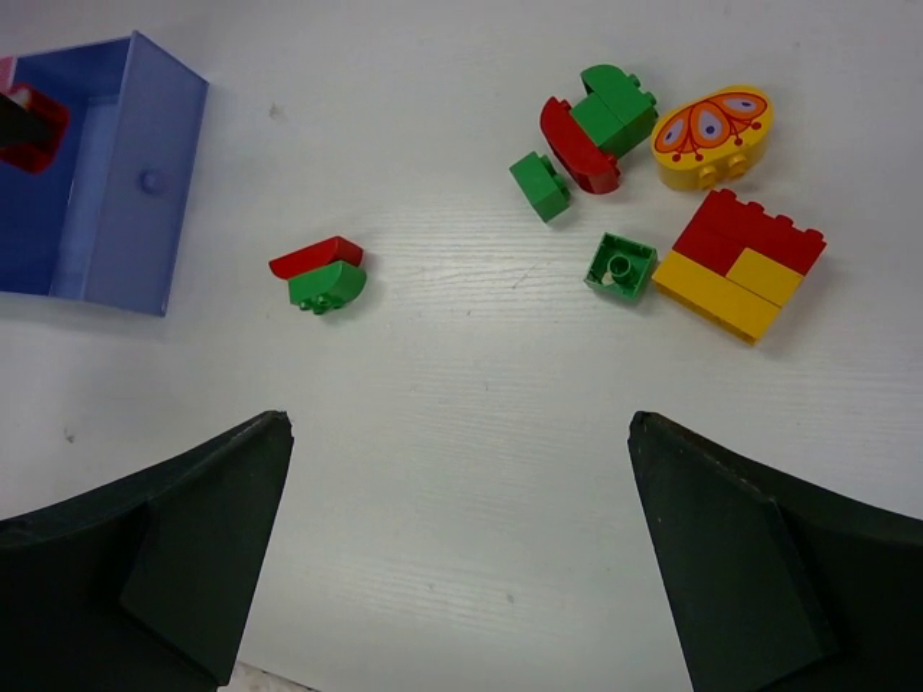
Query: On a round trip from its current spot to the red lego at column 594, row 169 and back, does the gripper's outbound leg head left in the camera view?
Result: no
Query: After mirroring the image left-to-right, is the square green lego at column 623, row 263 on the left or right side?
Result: left
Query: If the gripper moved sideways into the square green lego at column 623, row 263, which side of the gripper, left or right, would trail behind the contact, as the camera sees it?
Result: left
